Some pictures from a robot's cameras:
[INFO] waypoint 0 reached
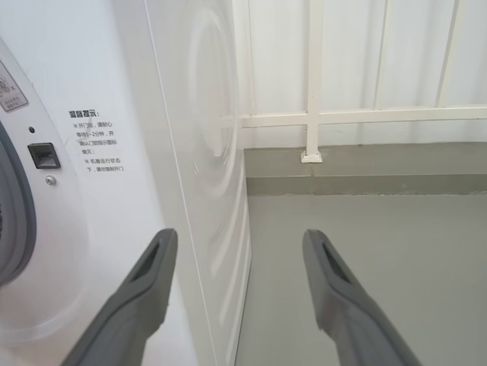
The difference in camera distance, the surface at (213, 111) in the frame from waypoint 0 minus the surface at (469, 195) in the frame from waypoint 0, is -557 millimeters.
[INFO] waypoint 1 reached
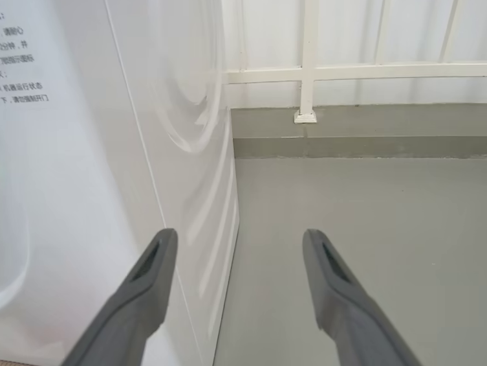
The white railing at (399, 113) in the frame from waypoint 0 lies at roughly 973 millimeters from the camera.
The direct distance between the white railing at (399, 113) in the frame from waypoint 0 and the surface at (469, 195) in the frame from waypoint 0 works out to 317 millimeters.
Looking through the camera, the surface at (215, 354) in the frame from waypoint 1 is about 491 millimeters away.
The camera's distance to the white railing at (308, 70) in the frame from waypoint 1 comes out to 888 millimeters.
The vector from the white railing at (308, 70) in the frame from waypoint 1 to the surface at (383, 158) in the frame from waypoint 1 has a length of 334 millimeters.
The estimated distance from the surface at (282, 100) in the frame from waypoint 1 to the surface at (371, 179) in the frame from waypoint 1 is 370 millimeters.
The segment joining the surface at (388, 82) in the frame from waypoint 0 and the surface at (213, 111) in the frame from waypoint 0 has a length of 837 millimeters.
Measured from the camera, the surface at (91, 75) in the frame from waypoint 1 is 159 millimeters away.
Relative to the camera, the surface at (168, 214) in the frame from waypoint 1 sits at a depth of 267 millimeters.
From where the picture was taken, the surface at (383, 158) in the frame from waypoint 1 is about 934 millimeters away.
